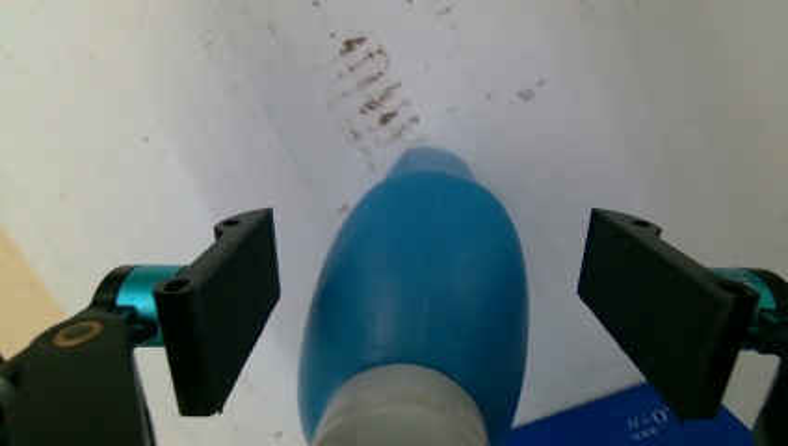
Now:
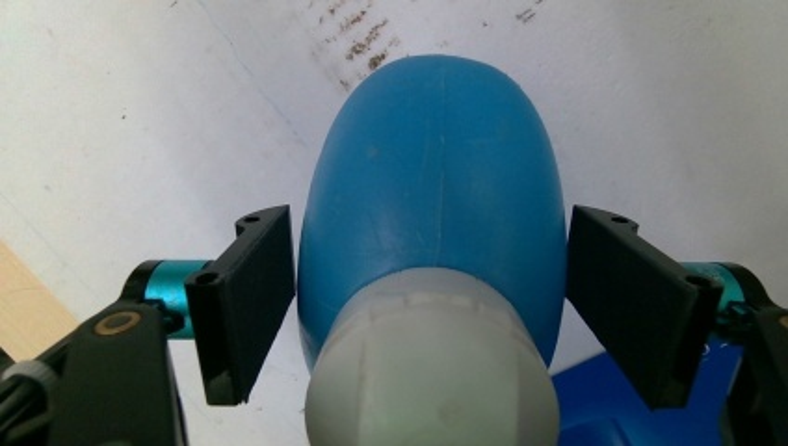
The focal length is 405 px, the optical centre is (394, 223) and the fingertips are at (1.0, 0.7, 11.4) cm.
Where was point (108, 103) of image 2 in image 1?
[133, 125]
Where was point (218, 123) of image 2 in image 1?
[234, 155]
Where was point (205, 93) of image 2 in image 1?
[225, 127]
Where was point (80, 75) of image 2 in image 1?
[110, 97]
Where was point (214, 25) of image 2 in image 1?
[242, 67]
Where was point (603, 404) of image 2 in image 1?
out of view
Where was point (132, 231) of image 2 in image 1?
[139, 244]
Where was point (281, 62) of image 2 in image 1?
[299, 108]
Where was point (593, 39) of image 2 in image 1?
[587, 122]
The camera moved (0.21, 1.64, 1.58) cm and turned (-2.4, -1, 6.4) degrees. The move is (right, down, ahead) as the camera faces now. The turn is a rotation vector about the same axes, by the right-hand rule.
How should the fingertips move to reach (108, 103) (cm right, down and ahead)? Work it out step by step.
In image 1: (133, 125)
Lens distortion: small
With the camera's turn undone = (133, 125) rotated by (2.4, 1, -6.4) degrees = (130, 138)
Shift in y = 138 - 103 = 35 px
Pixels from centre = 138 - 223 = -85 px
Depth = (focal length × move down - pixels from centre × move ahead) / shift = (405 × 1.64 - (-85) × 1.58) / 35 = (664.2 - (-134.3)) / 35 = 798.5 / 35 = 22.8 cm
Right of the camera ≈ -16.3 cm
Down from the camera ≈ -6.8 cm
From the fingertips = (right, down, depth) - fingertips = (-16.3, -6.8, 22.8) - (1.0, 0.7, 11.4) = (-17.3, -7.5, 11.4) cm
Would the fingertips close on that exact spot? no
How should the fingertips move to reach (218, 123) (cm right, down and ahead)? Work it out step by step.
In image 1: (234, 155)
Lens distortion: small
With the camera's turn undone = (234, 155) rotated by (2.4, 1, -6.4) degrees = (234, 156)
Shift in y = 156 - 123 = 33 px
Pixels from centre = 156 - 223 = -67 px
Depth = (focal length × move down - pixels from centre × move ahead) / shift = (405 × 1.64 - (-67) × 1.58) / 33 = (664.2 - (-105.86)) / 33 = 770.06 / 33 = 23.3 cm
Right of the camera = (x - centre x) × depth / focal length = (218 - 394) × 23.3 / 405 = -10.1 cm
Down from the camera = (y - centre y) × depth / focal length = (123 - 223) × 23.3 / 405 = -5.8 cm
From the fingertips = (right, down, depth) - fingertips = (-10.1, -5.8, 23.3) - (1.0, 0.7, 11.4) = (-11.1, -6.5, 11.9) cm
Would the fingertips close on that exact spot? no
